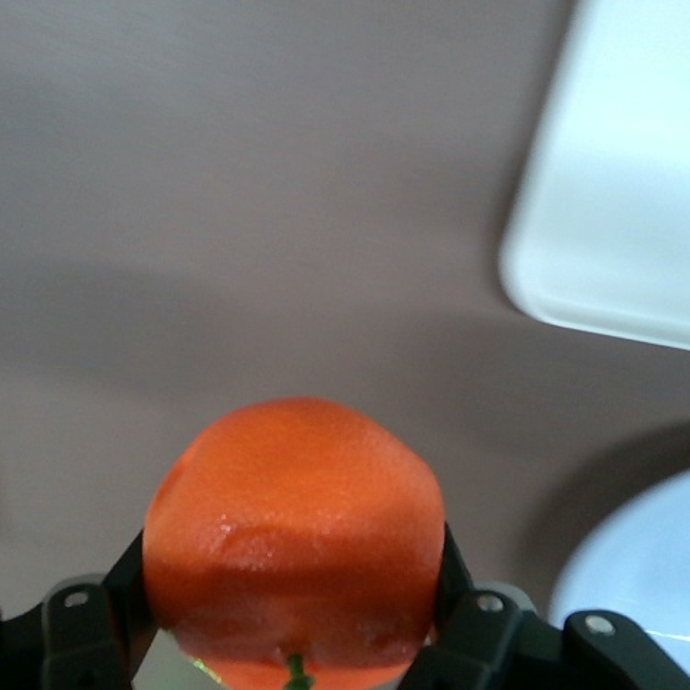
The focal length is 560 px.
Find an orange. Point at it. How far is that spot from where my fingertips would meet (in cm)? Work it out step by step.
Where the fingertips would meet: at (298, 561), depth ≈ 16.4 cm
Orange: at (295, 523), depth ≈ 11.1 cm
Ahead = object depth - fingertip depth = 11.1 - 16.4 = -5.3 cm
Right of the fingertips ≈ 0.3 cm
Down from the fingertips ≈ -2.8 cm
Straight-line distance = √(ahead² + right² + down²) = √((-5.3)² + 0.3² + (-2.8)²) = 6.0 cm
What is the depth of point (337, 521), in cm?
11.2
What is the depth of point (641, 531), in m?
0.316
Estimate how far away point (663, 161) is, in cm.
25.1
